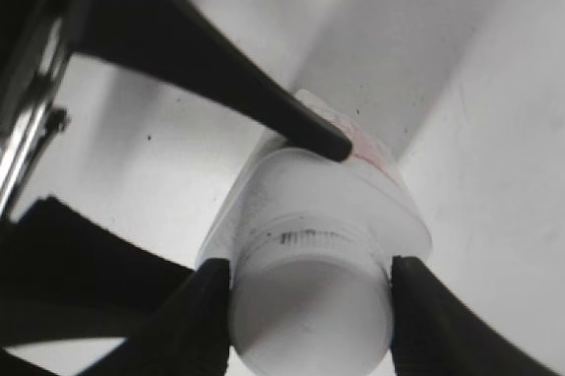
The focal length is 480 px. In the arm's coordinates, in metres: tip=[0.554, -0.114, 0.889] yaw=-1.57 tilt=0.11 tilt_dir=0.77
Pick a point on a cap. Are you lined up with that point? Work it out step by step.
Cap: at (310, 320)
Going straight down, the gripper lands at: (312, 294)
Offset right in the picture ~ 0.001 m
Offset up in the picture ~ 0.002 m
Picture right, in the arm's axes = (cos(yaw), sin(yaw)) = (cos(-1.57), sin(-1.57)) = (0.001, -1.000)
Picture up, in the arm's axes = (-sin(yaw), cos(yaw)) = (1.000, 0.001)
Move = offset right * picture right + offset up * picture up = 0.001 * (0.001, -1.000) + 0.002 * (1.000, 0.001) = (0.002, -0.001) m
Goal = tip + move = (0.554, -0.114) + (0.002, -0.001) = (0.556, -0.115) m
Distance to move = sqrt(0.002**2 + (-0.001)**2) = 0.002 m
Lined up (within 0.02 m)? 0.002 < 0.02, so yes
